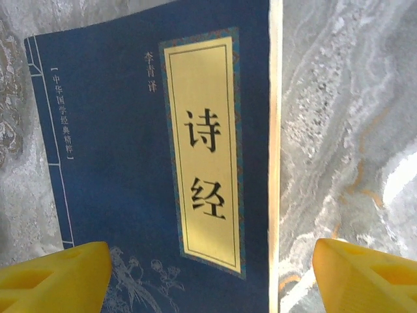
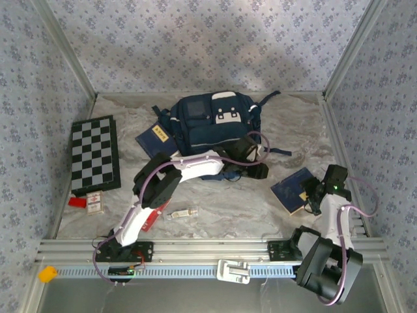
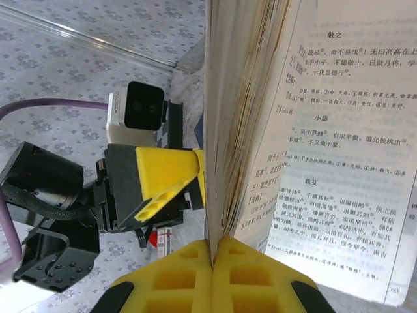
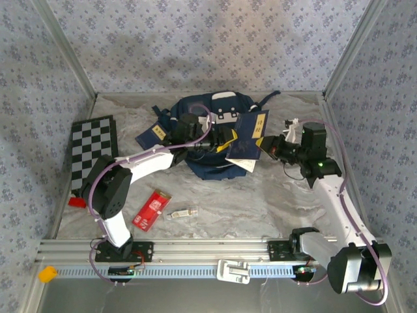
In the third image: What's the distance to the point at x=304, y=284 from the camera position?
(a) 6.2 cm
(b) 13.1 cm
(a)
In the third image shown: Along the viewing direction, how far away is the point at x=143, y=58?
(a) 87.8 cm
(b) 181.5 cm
(a)
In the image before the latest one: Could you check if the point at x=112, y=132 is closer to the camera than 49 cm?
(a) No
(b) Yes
(b)
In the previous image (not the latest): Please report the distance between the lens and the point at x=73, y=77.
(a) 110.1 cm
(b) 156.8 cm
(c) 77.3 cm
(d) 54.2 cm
(c)
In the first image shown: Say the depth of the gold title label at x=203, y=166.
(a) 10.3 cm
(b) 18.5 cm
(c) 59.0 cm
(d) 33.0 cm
(a)
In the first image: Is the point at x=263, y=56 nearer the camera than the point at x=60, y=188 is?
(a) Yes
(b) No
(a)
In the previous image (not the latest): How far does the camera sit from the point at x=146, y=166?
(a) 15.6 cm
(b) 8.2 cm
(a)
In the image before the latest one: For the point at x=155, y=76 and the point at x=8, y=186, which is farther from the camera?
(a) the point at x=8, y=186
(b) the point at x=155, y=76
(b)
